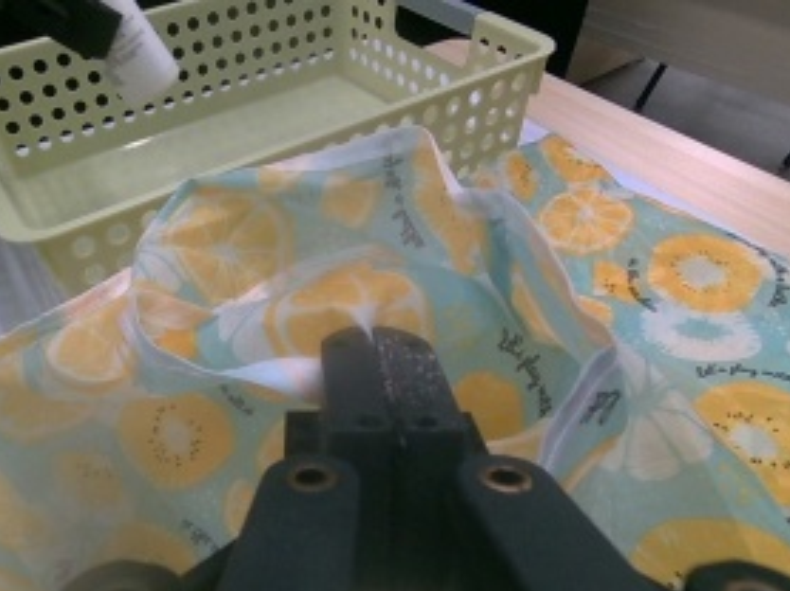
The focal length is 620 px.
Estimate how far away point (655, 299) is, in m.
0.291
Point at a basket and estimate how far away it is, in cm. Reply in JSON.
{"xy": [305, 78], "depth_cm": 48.3}
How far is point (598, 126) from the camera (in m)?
0.454
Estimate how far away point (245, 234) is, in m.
0.163
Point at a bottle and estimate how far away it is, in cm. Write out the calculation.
Pixel: (140, 63)
Edges: (105, 61), (159, 34)
Size in the image = √((159 - 105)² + (61 - 34)²) = 60 px
Actual size ≈ 2.6 cm
Distance from the camera = focal length · actual size / size in the image = 620 · 2.6 / 60 = 26.9 cm
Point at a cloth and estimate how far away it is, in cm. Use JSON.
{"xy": [723, 348], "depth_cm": 26.3}
